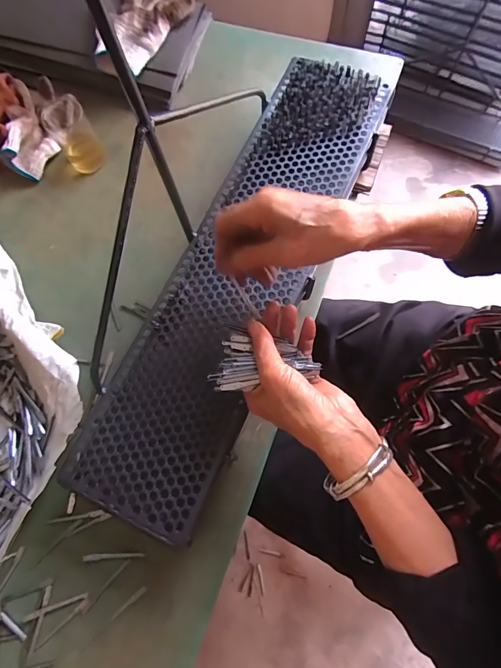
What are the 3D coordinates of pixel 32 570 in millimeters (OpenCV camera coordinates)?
(-241, 262, 397)

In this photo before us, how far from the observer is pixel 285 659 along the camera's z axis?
0.869 meters

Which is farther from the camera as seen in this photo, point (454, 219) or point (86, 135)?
point (86, 135)

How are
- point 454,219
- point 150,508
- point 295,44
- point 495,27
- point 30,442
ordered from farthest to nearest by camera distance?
point 495,27
point 295,44
point 30,442
point 150,508
point 454,219

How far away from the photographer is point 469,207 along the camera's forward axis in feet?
1.011

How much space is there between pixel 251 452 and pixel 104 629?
0.235 metres

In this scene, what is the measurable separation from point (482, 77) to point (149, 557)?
1606mm

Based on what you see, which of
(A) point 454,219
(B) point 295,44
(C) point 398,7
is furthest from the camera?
(C) point 398,7

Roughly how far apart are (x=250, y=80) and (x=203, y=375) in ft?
1.743

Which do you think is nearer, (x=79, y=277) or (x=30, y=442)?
(x=30, y=442)

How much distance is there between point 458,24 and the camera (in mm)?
1087

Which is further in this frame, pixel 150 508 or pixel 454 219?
pixel 150 508

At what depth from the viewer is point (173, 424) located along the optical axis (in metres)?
0.369

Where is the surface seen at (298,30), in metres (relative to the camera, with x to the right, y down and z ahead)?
(0.219, -1.382, 1.633)

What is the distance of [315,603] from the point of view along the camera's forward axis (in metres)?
0.880

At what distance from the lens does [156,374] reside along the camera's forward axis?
0.384m

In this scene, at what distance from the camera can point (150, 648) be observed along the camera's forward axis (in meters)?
0.368

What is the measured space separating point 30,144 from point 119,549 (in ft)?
1.918

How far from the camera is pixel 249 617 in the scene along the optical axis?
0.872 meters

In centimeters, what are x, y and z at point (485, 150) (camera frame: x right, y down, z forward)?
(78.3, -61.1, 119.3)

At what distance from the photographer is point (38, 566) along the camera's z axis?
0.398 meters

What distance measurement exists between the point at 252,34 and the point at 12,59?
40.1 cm

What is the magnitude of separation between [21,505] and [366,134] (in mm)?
598
